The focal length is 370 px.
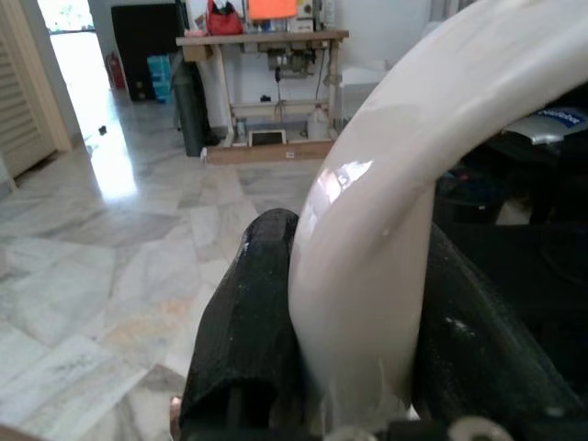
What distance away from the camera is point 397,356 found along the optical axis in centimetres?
6.1

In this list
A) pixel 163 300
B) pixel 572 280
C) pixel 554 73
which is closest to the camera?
pixel 554 73

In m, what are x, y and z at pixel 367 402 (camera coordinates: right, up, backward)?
(0.012, -0.032, -0.062)

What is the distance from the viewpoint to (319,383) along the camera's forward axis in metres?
0.061

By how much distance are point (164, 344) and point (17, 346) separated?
16.34 inches

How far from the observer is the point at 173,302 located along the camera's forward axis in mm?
1156

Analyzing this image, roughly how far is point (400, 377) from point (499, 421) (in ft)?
0.071

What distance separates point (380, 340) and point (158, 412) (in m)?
0.961

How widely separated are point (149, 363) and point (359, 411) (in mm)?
1043

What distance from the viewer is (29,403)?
883mm

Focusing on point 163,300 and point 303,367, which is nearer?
point 303,367

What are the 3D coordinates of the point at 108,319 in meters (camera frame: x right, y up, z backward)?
(-0.558, -0.310, -1.105)

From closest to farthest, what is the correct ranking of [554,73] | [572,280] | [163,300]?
[554,73]
[572,280]
[163,300]

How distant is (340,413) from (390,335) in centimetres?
1.7

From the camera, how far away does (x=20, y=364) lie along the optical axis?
3.218ft

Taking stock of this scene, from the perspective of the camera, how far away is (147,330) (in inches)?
41.82

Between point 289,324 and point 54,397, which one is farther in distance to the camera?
point 54,397

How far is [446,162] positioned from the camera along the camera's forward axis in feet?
0.217

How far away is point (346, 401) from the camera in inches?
2.44

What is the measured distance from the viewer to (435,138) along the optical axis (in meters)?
0.063

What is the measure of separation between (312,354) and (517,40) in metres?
0.058

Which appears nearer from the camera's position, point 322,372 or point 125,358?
point 322,372

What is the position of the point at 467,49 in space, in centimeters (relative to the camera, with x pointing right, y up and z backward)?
(2.9, 2.8, -6.1)
